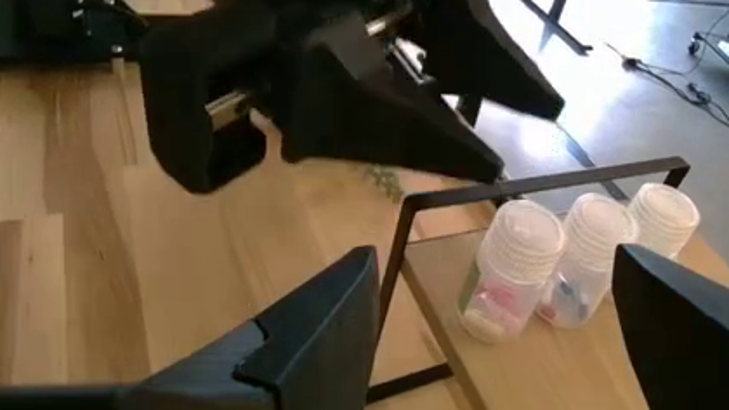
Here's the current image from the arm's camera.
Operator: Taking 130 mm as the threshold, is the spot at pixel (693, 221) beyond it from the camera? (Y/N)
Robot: Y
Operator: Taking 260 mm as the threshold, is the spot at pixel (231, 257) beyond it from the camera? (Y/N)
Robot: Y
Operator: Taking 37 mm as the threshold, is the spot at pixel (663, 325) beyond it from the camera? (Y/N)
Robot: Y
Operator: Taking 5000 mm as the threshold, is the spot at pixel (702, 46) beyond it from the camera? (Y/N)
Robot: N
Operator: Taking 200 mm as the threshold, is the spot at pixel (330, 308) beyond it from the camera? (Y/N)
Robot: N
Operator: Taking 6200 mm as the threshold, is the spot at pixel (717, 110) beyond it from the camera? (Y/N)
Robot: N
